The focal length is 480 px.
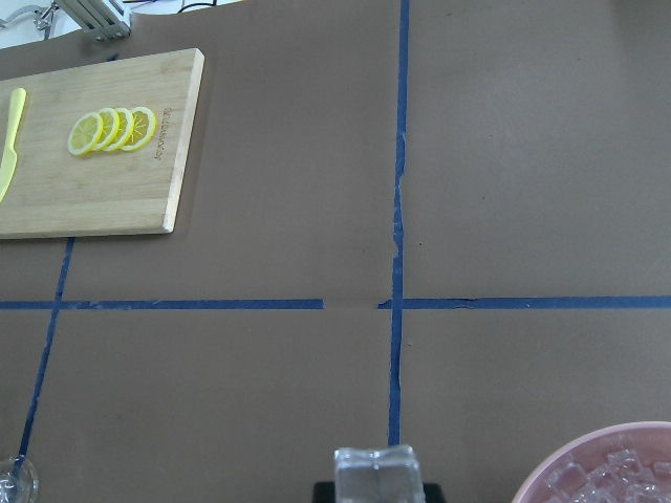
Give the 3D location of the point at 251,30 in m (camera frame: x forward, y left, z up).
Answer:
(0.613, 0.108, 0.277)

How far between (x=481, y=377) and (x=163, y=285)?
0.342m

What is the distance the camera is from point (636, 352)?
38.7 centimetres

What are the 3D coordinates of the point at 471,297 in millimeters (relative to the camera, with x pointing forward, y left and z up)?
(436, -121, -42)

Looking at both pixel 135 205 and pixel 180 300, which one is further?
pixel 135 205

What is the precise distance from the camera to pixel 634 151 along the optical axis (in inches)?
17.14

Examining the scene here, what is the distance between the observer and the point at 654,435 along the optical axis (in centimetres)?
29.9

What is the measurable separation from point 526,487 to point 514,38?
42.8 cm

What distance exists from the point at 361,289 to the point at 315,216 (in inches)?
3.73

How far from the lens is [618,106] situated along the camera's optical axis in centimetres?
45.2

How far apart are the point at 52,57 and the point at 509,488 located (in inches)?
30.99

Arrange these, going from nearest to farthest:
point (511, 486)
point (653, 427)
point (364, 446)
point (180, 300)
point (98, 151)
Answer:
1. point (653, 427)
2. point (511, 486)
3. point (364, 446)
4. point (180, 300)
5. point (98, 151)

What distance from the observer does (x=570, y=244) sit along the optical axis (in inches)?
16.78

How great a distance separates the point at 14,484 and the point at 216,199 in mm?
365

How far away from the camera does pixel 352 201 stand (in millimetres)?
499

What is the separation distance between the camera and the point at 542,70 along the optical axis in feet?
1.591

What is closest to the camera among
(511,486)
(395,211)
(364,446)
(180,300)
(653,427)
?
(653,427)

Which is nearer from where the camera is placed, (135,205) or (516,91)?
(516,91)

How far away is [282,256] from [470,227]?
0.620 ft

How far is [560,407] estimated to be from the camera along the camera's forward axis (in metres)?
0.390

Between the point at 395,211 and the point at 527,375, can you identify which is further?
the point at 395,211

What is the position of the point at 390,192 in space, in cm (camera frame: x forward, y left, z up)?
(49.0, -5.4, 5.8)

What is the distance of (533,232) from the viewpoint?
0.439m
